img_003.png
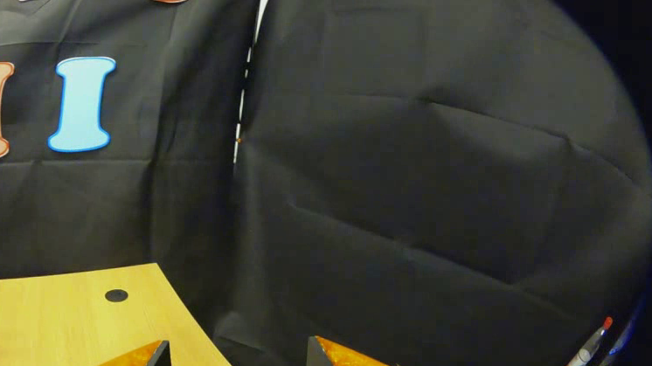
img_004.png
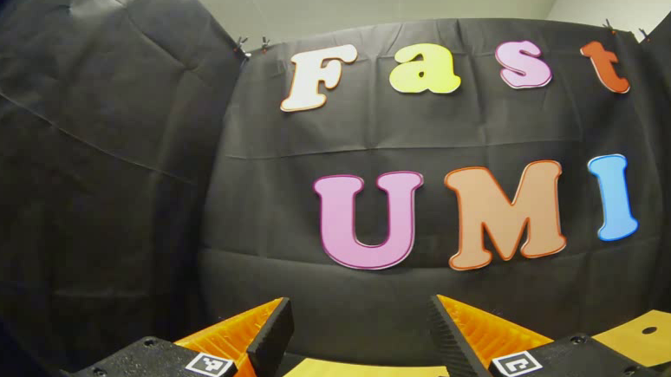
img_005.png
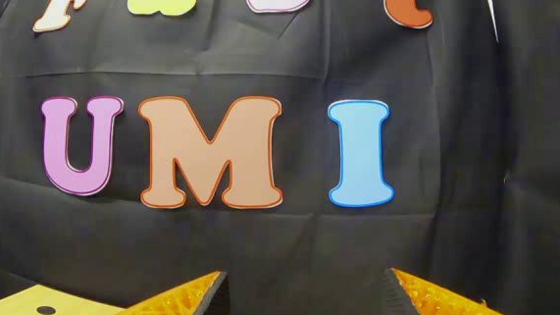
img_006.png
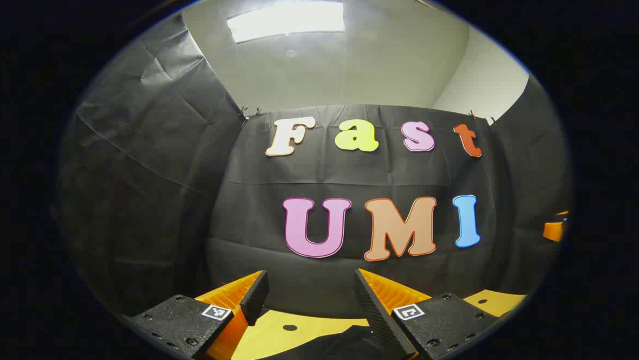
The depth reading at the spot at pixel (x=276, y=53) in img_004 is 111.4 cm.
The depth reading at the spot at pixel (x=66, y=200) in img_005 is 76.7 cm.
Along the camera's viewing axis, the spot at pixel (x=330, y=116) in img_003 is 79.4 cm out.
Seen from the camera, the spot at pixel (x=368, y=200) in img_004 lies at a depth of 75.3 cm.
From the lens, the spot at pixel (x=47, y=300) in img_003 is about 36.8 cm away.
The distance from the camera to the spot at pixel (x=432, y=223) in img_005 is 83.6 cm.
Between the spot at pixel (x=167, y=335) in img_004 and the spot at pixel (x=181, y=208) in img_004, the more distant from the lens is the spot at pixel (x=181, y=208) in img_004.
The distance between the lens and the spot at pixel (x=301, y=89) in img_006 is 227.1 cm.
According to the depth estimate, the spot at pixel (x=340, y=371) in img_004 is 56.7 cm from the camera.
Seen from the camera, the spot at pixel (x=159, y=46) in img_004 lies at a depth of 62.9 cm.
